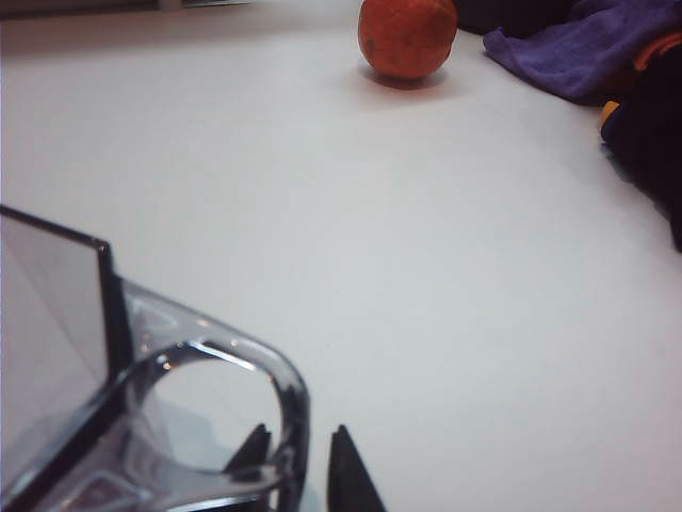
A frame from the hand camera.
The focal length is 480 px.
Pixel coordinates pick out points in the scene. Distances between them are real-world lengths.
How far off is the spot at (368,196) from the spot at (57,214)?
16.6cm.

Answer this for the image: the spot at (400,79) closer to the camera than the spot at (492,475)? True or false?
False.

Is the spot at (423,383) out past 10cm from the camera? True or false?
True.

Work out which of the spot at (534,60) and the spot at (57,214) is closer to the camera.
The spot at (57,214).

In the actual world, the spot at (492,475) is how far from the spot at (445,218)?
14.2cm.

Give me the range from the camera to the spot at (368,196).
28.1cm.

